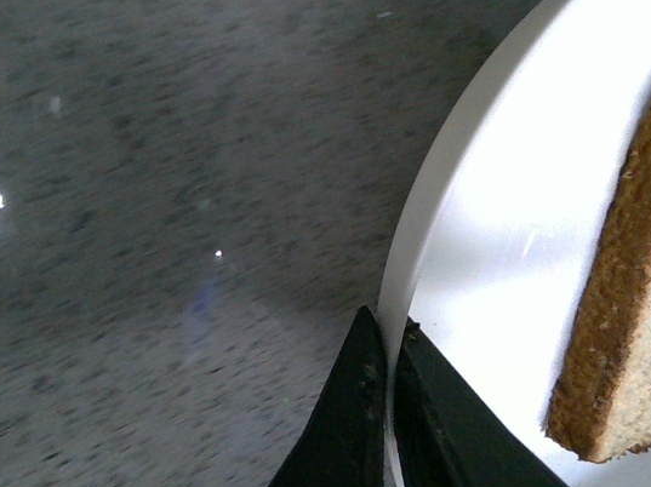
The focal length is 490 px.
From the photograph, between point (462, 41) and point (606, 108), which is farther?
point (462, 41)

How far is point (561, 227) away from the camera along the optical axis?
12.5 centimetres

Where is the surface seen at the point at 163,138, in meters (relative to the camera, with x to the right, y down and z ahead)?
(-0.041, -0.026, 0.122)

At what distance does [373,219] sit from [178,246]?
6.2cm

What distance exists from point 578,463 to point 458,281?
0.096 meters

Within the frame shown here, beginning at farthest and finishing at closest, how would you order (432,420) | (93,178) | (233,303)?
(233,303), (93,178), (432,420)

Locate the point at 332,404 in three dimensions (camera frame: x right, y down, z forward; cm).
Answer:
(0.1, 2.4, 7.2)

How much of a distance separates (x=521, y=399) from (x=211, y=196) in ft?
0.341

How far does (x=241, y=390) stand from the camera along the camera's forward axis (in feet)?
0.490

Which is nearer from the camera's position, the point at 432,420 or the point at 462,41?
the point at 432,420

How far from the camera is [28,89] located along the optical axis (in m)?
0.107

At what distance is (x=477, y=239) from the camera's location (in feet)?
0.366

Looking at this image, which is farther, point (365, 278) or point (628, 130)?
point (365, 278)

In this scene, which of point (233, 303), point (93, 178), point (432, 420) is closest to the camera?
point (432, 420)

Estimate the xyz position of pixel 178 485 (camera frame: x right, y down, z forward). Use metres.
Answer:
(-0.044, 0.073, 0.147)

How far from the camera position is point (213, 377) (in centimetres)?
14.4

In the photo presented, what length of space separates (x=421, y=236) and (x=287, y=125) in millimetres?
69

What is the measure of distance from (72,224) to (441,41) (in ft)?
0.396

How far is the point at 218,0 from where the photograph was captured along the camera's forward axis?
12.0cm

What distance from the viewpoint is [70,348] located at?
0.124 metres

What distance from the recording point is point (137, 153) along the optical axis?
0.120 m

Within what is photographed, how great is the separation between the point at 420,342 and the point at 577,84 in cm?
7.1

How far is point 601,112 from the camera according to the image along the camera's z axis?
0.383 feet
